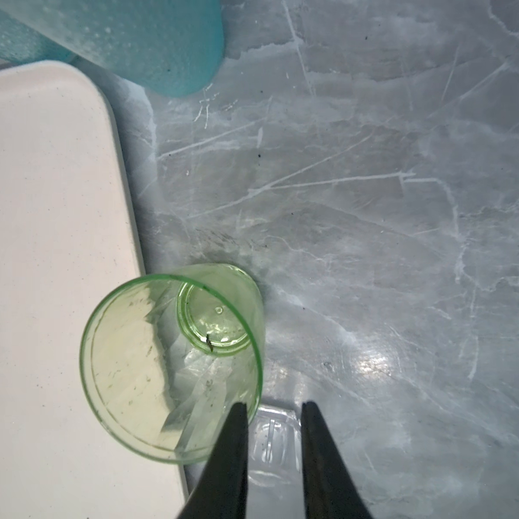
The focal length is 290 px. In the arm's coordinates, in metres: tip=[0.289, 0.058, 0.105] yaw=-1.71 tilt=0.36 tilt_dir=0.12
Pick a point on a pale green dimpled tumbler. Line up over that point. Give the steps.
Pale green dimpled tumbler: at (209, 336)
Going straight down, the gripper lands at: (290, 316)
Offset right in the picture ~ -0.051 m
Offset up in the picture ~ -0.012 m
Picture right, in the arm's axes = (cos(yaw), sin(yaw)) = (cos(-1.71), sin(-1.71)) = (-0.139, -0.990)
Picture up, in the arm's axes = (-sin(yaw), cos(yaw)) = (0.990, -0.139)
Move = offset right * picture right + offset up * picture up = -0.051 * (-0.139, -0.990) + (-0.012) * (0.990, -0.139) = (-0.005, 0.052) m
Goal = tip + move = (0.289, 0.058) + (-0.005, 0.052) = (0.284, 0.110) m
Distance to move = sqrt((-0.005)**2 + 0.052**2) = 0.052 m
Lined up before moving (within 0.02 m)? 0.052 >= 0.02, so no
